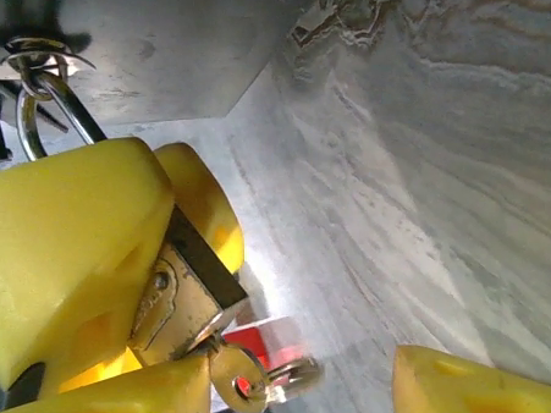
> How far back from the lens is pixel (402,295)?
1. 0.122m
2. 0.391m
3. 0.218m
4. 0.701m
1
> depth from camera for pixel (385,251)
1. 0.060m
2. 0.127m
2
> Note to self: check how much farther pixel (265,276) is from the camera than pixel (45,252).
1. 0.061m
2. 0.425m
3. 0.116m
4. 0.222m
4
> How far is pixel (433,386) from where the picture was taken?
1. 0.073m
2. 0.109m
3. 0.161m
1
